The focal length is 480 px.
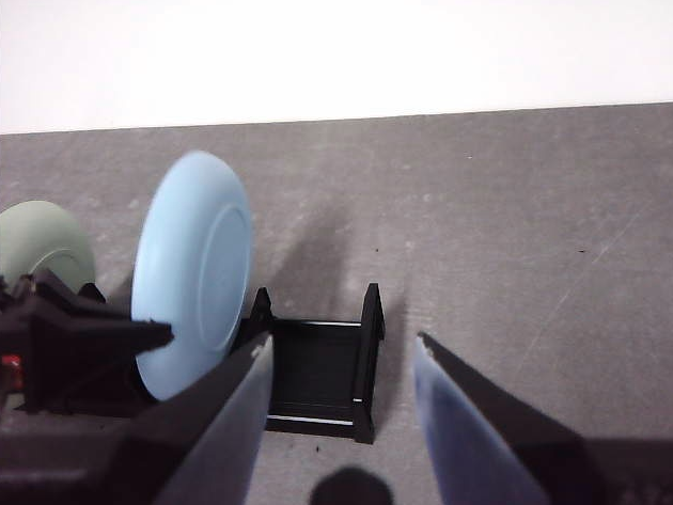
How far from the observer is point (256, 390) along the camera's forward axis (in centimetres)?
11.0

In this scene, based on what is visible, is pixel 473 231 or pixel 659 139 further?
pixel 659 139

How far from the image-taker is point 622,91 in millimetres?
683

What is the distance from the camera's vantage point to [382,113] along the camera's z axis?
0.768m

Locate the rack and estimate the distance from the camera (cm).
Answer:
(319, 375), 46.9 cm

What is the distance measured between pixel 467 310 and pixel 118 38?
0.659 metres

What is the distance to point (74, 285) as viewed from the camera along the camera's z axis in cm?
48.3

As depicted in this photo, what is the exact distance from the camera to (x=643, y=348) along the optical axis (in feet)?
1.437

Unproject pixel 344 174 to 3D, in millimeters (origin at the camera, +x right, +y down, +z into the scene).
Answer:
(11, -110, 678)

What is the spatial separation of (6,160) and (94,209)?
0.892ft

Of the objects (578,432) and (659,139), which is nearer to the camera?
(578,432)

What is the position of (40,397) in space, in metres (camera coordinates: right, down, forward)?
(-0.171, 0.084, 0.282)

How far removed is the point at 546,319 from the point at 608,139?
12.40 inches

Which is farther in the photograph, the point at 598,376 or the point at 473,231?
the point at 473,231

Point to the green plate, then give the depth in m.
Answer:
(42, 242), 0.420 m

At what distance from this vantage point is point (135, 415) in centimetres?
46.7

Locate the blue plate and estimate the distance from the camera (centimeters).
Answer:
[198, 269], 33.6 centimeters

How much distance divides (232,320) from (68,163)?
1.856 feet

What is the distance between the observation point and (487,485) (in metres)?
0.084

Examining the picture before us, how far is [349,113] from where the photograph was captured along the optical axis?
77.7 centimetres
